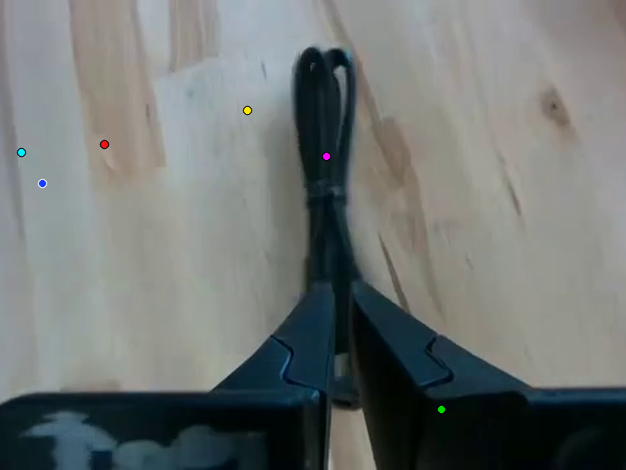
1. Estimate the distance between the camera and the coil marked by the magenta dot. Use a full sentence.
Relative to the camera, the coil marked by the magenta dot sits at a depth of 0.170 m.
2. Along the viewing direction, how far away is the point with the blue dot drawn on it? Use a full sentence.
Looking through the camera, the point with the blue dot drawn on it is about 0.224 m away.
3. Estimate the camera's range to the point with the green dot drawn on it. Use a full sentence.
The depth of the point with the green dot drawn on it is 0.058 m.
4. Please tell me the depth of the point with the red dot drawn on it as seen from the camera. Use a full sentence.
The estimated depth of the point with the red dot drawn on it from the camera is 0.219 m.
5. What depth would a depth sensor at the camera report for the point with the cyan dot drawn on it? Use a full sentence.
The depth of the point with the cyan dot drawn on it is 0.231 m.
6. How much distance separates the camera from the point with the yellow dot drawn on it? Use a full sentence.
The distance from the camera to the point with the yellow dot drawn on it is 0.204 m.
